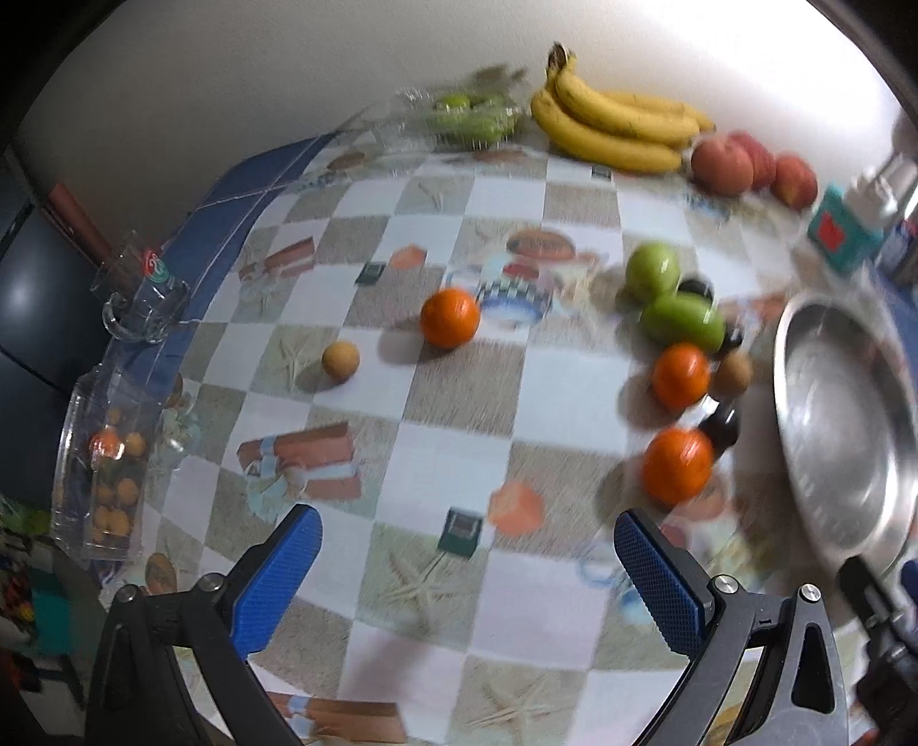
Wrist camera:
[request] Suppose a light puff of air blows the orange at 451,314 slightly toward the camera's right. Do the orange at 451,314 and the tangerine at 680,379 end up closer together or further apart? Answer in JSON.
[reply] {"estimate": "closer together"}
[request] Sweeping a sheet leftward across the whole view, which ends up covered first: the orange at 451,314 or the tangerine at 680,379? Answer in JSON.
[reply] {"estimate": "the tangerine"}
